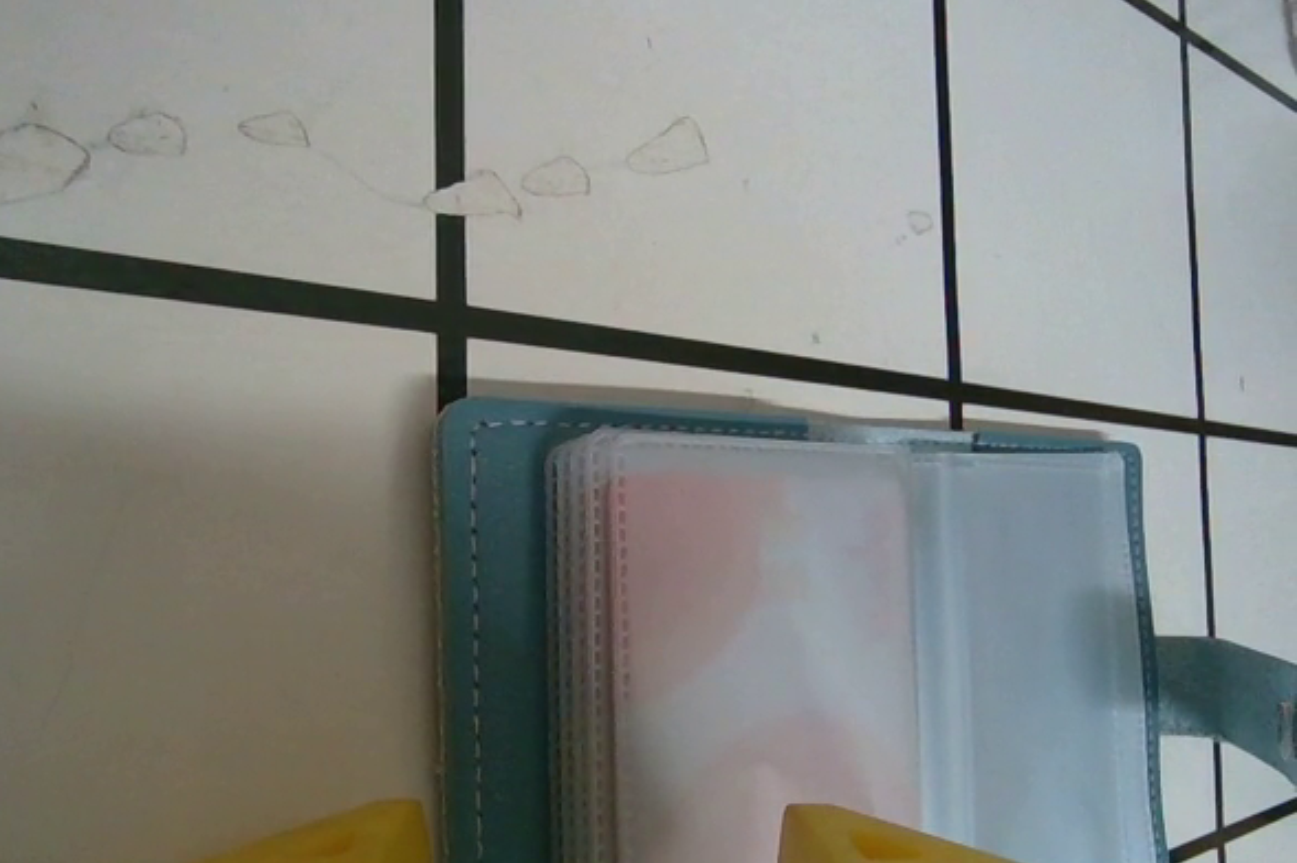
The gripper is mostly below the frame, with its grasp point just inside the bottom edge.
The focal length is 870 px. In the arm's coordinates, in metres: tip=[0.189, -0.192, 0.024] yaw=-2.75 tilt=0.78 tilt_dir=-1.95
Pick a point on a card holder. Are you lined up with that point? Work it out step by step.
Card holder: pixel (494, 723)
Where the gripper would land if it went straight down: (570, 833)
Offset right in the image ≈ -0.007 m
Offset up in the image ≈ 0.013 m
Image right, in the arm's axes = (cos(yaw), sin(yaw)) = (cos(-2.75), sin(-2.75)) = (-0.924, -0.382)
Image up, in the arm's axes = (-sin(yaw), cos(yaw)) = (0.382, -0.924)
Move = offset right * image right + offset up * image up = -0.007 * (-0.924, -0.382) + 0.013 * (0.382, -0.924) = (0.011, -0.009) m
Goal = tip + move = (0.189, -0.192) + (0.011, -0.009) = (0.200, -0.201) m
Length of the move = sqrt(0.011^2 + (-0.009)^2) = 0.014 m
Lined up (within 0.02 m)? 0.014 < 0.02, so yes
